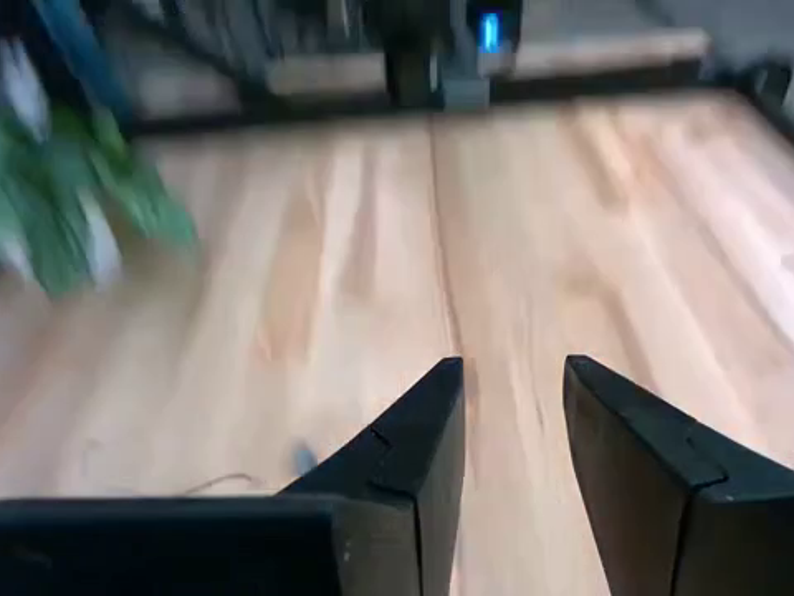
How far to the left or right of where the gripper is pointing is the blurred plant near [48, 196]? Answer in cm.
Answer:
29.0 left
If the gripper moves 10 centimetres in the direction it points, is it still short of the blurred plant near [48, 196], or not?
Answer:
yes
